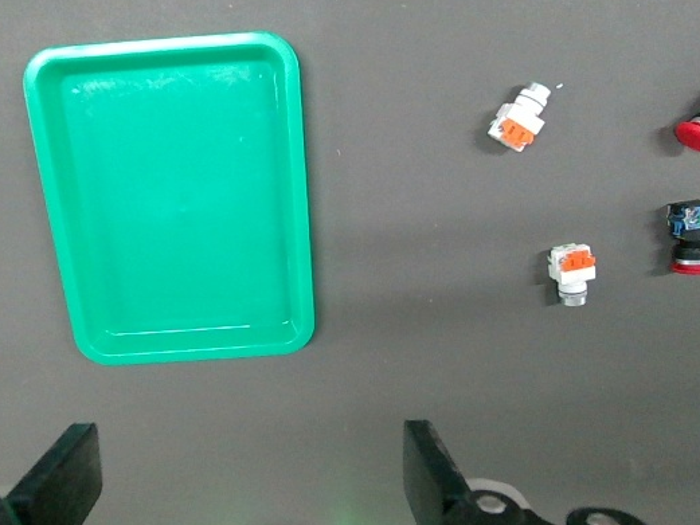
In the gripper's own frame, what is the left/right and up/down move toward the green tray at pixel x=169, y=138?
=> left 11.0 centimeters; up 15.3 centimeters
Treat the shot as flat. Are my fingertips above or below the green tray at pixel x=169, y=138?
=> below
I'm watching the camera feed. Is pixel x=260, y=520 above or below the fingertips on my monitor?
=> below
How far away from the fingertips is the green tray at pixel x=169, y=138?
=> roughly 42.8 centimeters
